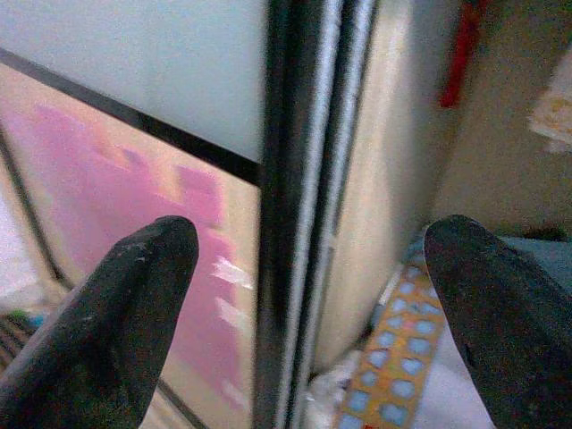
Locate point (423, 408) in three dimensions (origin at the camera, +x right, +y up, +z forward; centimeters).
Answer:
(18.3, -26.6, 49.4)

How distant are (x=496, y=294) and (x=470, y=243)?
15 mm

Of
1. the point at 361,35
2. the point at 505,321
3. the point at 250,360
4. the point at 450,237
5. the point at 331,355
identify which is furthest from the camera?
the point at 331,355

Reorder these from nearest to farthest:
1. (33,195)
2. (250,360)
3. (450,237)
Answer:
(450,237)
(250,360)
(33,195)

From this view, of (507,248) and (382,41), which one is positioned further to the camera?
(382,41)

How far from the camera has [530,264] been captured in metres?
0.070

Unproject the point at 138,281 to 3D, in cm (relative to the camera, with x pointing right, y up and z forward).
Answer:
(-2.7, -1.2, 6.5)

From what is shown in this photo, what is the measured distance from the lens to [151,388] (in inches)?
2.79

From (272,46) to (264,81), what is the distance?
2.4cm

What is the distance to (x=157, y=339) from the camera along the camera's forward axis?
0.239ft

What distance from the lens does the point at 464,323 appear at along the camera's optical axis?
80 mm

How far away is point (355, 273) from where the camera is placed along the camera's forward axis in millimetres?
500

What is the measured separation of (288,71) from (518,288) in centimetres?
20.3

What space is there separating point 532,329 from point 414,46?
14.33 inches

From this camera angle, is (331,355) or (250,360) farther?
(331,355)

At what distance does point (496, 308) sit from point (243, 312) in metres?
0.353

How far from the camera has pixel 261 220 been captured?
30.8 cm

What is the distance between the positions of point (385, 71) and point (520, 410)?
1.117ft

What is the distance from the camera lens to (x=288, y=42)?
0.223 metres

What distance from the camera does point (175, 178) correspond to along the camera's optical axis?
0.362 m

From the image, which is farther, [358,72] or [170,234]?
[358,72]

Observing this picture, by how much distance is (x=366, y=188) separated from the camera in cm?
41.8

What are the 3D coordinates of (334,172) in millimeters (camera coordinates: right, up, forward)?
(37, 34, 296)
